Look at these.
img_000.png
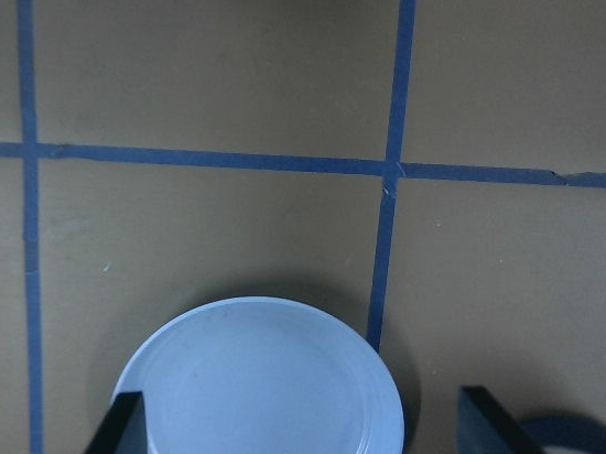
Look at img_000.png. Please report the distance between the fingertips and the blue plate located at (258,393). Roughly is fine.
About 8 inches.

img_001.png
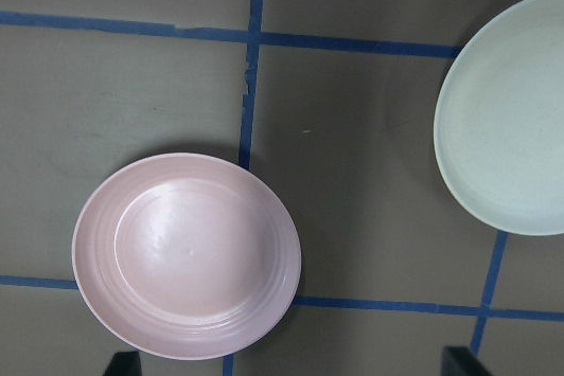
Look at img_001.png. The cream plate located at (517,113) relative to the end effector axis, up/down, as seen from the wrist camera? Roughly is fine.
Up by 3 inches.

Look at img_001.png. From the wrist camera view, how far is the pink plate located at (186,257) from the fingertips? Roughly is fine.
About 12 inches.

